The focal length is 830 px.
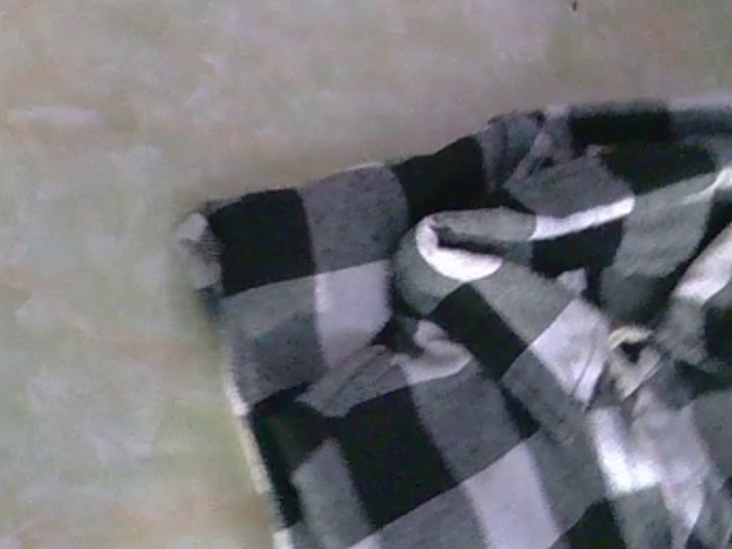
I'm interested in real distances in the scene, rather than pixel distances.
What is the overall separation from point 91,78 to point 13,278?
75 millimetres

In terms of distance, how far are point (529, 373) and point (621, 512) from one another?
6.5cm

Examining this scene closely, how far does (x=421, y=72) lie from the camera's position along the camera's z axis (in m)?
0.364

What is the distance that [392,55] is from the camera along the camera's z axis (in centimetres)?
35.7

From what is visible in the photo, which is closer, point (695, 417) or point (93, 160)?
point (93, 160)

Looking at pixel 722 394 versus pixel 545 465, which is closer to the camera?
pixel 545 465

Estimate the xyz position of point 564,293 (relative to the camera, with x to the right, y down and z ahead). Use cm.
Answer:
(7.4, 0.6, 31.4)

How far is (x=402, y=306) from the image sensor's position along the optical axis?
0.992 feet

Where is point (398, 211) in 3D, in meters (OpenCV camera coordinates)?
(0.012, -0.024, 0.307)

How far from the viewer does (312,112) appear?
0.329 m

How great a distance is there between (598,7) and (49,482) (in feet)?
1.171

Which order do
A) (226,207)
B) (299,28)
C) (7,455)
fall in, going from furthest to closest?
1. (299,28)
2. (226,207)
3. (7,455)

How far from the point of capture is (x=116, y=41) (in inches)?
11.35

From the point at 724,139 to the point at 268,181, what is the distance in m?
0.174

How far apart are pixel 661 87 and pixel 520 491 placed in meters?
0.265

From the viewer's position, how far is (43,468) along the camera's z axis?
10.00 inches

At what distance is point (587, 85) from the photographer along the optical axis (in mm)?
424

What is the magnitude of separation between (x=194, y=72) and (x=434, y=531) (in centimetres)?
18.1

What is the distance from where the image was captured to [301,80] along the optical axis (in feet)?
1.080

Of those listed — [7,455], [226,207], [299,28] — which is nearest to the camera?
[7,455]

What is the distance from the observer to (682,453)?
33.6 centimetres

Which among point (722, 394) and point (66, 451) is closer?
point (66, 451)

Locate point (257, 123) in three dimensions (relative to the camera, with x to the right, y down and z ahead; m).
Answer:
(-0.042, -0.059, 0.314)
